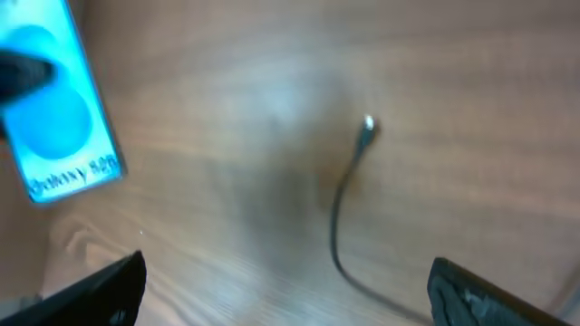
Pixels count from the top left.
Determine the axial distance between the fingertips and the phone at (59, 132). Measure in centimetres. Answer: Roughly 11.5 cm ahead of the tips.
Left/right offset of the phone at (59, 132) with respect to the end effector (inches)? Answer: Probably 6.1 in to the left.
